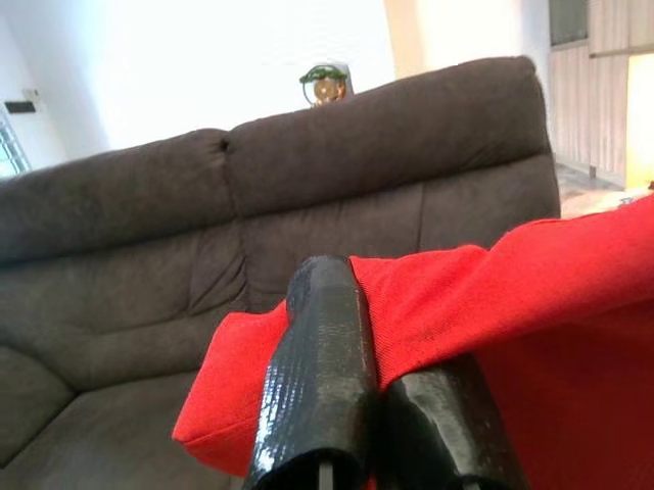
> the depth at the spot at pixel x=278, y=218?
91.3 cm
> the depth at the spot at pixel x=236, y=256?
93.2 cm
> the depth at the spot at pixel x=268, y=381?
5.9 cm
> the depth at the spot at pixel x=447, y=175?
87.3 cm
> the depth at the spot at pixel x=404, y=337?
6.2 cm
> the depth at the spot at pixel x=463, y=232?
84.6 cm
